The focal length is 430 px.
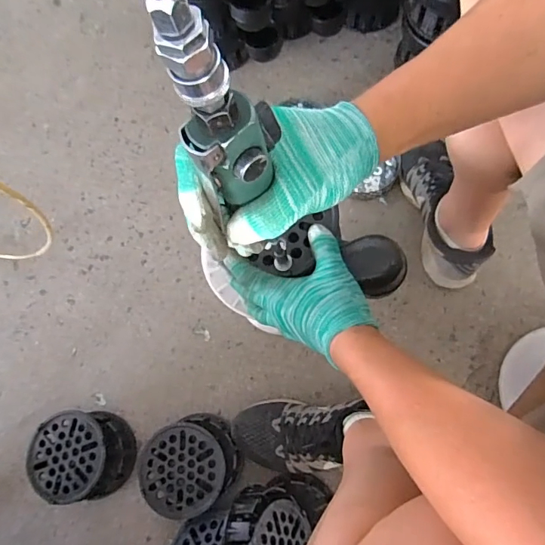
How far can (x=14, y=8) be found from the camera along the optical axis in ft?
3.23

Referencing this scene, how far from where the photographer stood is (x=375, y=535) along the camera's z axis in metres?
0.29

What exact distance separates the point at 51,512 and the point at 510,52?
32.92 inches

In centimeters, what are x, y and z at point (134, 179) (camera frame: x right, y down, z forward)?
(-27.4, -18.5, 85.3)

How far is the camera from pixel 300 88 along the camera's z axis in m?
0.88

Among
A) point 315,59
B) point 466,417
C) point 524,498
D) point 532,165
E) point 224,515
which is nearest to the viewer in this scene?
point 524,498

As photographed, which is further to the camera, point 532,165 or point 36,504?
point 36,504

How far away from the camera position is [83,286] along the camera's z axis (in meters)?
0.80

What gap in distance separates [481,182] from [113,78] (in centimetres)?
77.9

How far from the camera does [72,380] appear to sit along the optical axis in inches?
29.40

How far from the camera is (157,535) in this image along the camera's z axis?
2.216 feet

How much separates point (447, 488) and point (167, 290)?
0.62 m

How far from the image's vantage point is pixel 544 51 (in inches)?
10.66

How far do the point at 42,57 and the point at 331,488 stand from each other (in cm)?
105.1

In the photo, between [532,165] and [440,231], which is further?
[440,231]

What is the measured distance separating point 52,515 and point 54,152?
669 millimetres

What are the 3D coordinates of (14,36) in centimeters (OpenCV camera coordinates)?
(-58.4, -53.5, 97.3)

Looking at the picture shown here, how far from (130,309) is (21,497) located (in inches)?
13.56

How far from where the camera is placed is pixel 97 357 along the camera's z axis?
29.76 inches

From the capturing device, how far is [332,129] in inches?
11.01

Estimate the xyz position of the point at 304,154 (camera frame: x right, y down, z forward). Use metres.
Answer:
(0.020, -0.074, 0.270)

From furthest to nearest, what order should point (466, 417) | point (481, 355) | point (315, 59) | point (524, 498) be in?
point (315, 59)
point (481, 355)
point (466, 417)
point (524, 498)

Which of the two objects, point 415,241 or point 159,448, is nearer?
point 159,448
